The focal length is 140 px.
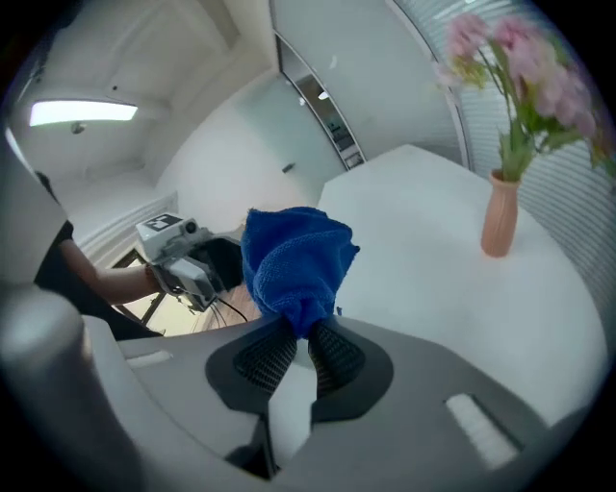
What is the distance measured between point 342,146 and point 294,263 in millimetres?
2654

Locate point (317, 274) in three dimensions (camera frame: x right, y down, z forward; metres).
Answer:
(0.008, 0.023, 0.099)

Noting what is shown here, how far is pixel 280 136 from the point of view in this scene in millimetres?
1961

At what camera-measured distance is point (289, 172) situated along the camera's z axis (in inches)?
89.54

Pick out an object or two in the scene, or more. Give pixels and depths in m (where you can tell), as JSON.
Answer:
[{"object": "pink vase", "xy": [500, 226]}, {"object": "bunched blue cloth", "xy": [294, 260], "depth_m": 0.097}]

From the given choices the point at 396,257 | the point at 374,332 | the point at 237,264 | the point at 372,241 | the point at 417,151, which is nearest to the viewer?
the point at 374,332

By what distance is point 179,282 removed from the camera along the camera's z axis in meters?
0.126

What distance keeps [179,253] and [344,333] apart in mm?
206

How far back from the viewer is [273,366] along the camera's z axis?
0.252 feet

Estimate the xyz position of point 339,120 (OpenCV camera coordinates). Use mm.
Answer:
(517, -1888, 1825)

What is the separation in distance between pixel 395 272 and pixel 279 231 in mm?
254

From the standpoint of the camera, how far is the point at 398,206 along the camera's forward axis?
1.233 feet

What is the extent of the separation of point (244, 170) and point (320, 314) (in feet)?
8.953

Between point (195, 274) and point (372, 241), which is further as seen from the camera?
point (372, 241)

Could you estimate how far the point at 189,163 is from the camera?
2.115 m

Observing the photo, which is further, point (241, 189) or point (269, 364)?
point (241, 189)

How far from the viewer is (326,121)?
1.837m

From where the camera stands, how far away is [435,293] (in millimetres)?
177
